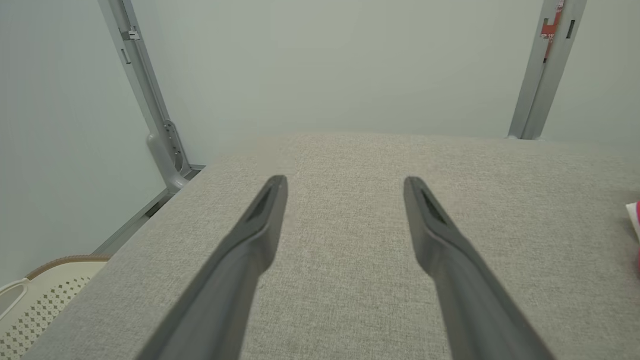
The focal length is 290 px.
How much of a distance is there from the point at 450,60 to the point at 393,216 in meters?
0.506

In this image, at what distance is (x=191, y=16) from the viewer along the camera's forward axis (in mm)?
703

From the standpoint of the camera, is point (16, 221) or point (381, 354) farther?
point (16, 221)

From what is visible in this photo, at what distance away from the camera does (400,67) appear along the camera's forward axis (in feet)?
2.147

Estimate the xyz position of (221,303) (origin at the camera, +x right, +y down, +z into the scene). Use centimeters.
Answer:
(-2.2, 2.8, 6.7)

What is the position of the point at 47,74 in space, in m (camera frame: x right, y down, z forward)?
(-0.512, -0.198, 0.536)

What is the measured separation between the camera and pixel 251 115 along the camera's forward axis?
0.817 m

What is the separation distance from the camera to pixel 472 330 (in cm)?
5.9

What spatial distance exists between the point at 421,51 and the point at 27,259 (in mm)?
892

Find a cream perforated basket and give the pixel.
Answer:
(12, 316)

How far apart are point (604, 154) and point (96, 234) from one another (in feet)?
3.108

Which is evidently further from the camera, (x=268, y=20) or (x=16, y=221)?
(x=268, y=20)

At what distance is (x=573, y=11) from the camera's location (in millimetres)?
519

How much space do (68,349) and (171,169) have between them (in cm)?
68.1

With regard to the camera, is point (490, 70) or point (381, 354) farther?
point (490, 70)

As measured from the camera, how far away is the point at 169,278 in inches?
9.85

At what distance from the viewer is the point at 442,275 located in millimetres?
76

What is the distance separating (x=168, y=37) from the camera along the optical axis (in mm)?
746
